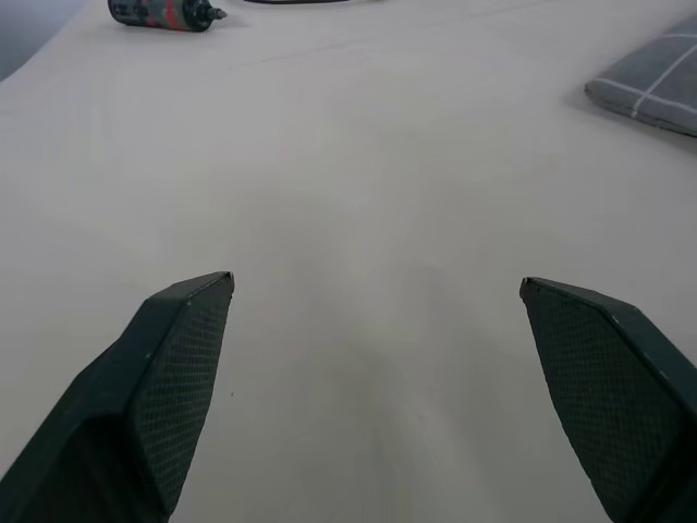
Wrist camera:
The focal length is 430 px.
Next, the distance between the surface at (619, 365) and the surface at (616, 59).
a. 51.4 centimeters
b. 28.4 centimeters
b. 28.4 centimeters
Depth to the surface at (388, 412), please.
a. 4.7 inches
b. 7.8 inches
a. 4.7 inches
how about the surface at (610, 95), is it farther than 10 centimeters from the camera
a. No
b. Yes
b. Yes
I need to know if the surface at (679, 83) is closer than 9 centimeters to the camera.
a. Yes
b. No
b. No
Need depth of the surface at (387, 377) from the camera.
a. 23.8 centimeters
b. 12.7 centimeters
b. 12.7 centimeters
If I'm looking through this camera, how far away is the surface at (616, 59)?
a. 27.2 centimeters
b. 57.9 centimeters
a. 27.2 centimeters
